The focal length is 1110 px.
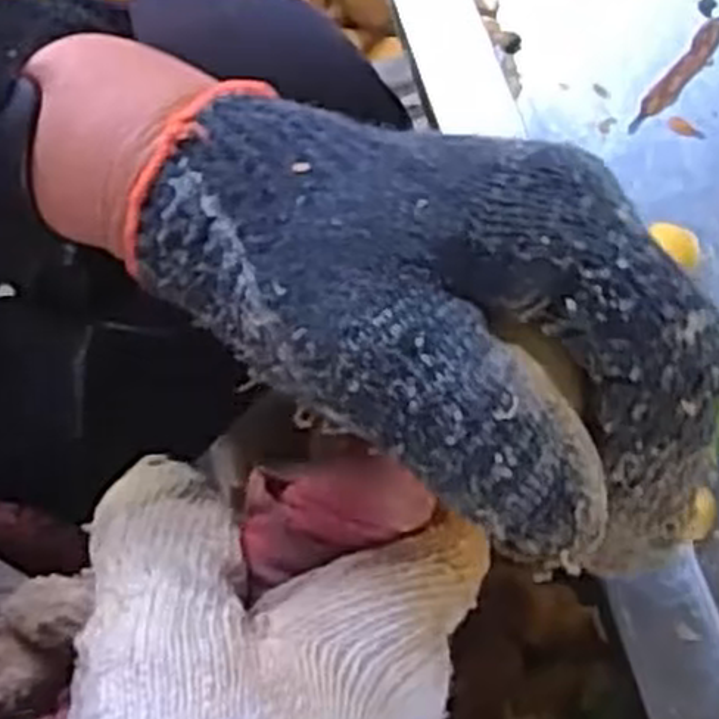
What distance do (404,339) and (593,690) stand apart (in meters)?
0.385

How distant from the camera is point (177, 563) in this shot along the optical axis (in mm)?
218

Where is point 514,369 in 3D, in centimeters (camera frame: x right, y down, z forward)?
(2.8, 0.2, 19.3)

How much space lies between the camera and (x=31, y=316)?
0.406 m

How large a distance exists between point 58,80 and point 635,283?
128 mm

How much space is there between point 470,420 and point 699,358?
43 millimetres

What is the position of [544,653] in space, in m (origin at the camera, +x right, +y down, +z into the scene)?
(0.089, 0.139, 0.527)

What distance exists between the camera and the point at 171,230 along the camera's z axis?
8.79 inches

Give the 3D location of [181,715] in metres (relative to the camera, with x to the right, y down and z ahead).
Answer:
(-0.030, 0.061, 0.198)

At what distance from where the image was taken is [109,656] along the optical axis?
0.206 meters

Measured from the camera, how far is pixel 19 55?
9.29 inches

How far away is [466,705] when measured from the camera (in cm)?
48.1

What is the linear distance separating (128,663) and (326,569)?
41 mm

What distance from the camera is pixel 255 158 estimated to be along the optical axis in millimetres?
218

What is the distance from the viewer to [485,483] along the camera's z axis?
189 mm

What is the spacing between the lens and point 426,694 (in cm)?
21.9
